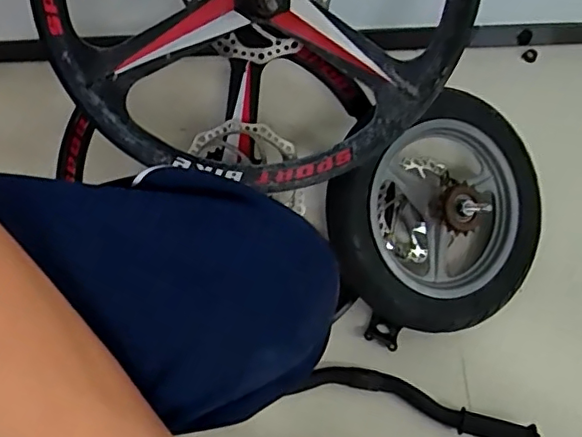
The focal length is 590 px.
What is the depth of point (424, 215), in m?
0.670
